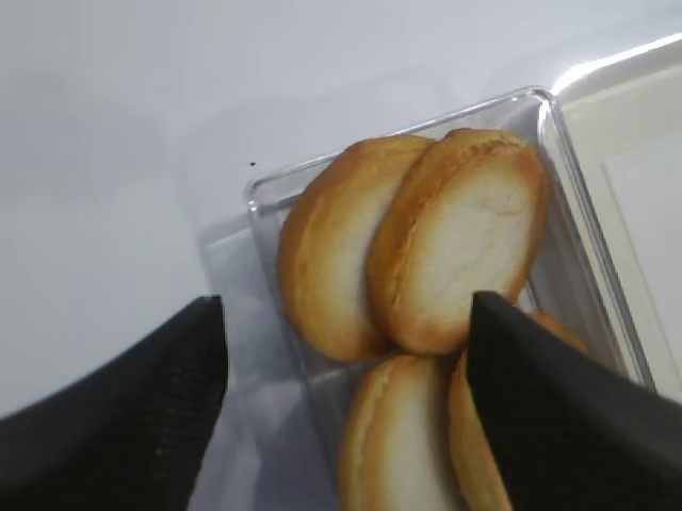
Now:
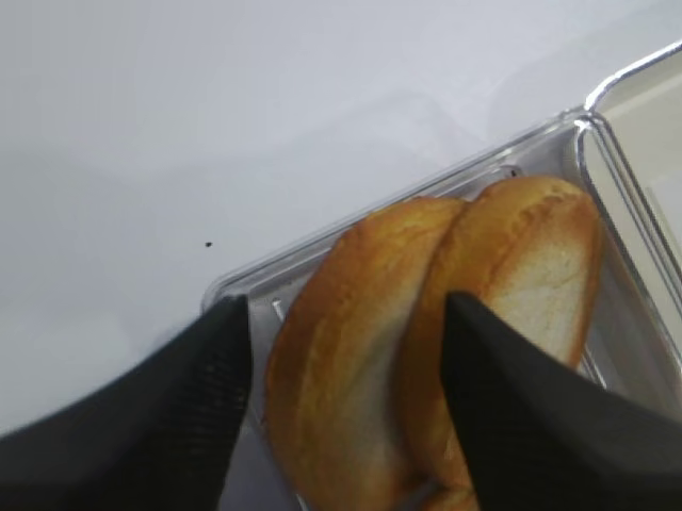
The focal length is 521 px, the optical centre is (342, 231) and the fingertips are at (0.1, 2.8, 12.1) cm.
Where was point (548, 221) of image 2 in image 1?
[490, 157]
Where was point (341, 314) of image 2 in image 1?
[335, 192]
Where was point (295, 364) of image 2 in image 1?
[301, 221]
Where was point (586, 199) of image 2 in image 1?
[530, 151]
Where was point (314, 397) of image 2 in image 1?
[310, 245]
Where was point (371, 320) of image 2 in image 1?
[356, 204]
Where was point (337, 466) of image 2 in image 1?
[320, 303]
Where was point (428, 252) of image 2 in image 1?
[404, 169]
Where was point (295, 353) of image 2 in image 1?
[302, 213]
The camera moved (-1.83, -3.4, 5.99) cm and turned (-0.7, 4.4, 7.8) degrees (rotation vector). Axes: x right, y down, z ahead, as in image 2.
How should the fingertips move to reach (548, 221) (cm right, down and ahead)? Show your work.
Match in image 1: (490, 157)
Lens distortion: small
With the camera's turn undone = (490, 157) rotated by (0.7, -4.4, -7.8) degrees = (436, 135)
Shift in x = 436 - 548 = -112 px
Pixels from centre = 436 - 342 = 94 px
Depth = (focal length * move right - pixels from centre * move ahead) / shift = (521 * (-1.83) - 94 * 5.99) / (-112) = (-953.43 - 563.06) / (-112) = -1516.49 / (-112) = 13.5 cm
Right of the camera = (x - centre x) * depth / focal length = (548 - 342) * 13.5 / 521 = 5.3 cm
Down from the camera = (y - centre y) * depth / focal length = (221 - 231) * 13.5 / 521 = -0.3 cm
Offset = (right, down, depth) - fingertips = (5.3, -0.3, 13.5) - (0.1, 2.8, 12.1) = (5.2, -3.1, 1.4) cm
Between the fingers? no
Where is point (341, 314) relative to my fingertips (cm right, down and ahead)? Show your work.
Match in image 1: (335, 192)
Lens distortion: small
With the camera's turn undone = (335, 192) rotated by (0.7, -4.4, -7.8) degrees = (289, 189)
Shift in y = 189 - 314 = -125 px
Pixels from centre = 189 - 231 = -42 px
Depth = (focal length * move down - pixels from centre * move ahead) / shift = (521 * (-3.4) - (-42) * 5.99) / (-125) = (-1771.4 - (-251.58)) / (-125) = -1519.82 / (-125) = 12.2 cm
Right of the camera = (x - centre x) * depth / focal length = (341 - 342) * 12.2 / 521 = 0.0 cm
Down from the camera = (y - centre y) * depth / focal length = (314 - 231) * 12.2 / 521 = 1.9 cm
Offset = (right, down, depth) - fingertips = (0.0, 1.9, 12.2) - (0.1, 2.8, 12.1) = (-0.1, -0.9, 0.1) cm
Between the fingers? yes
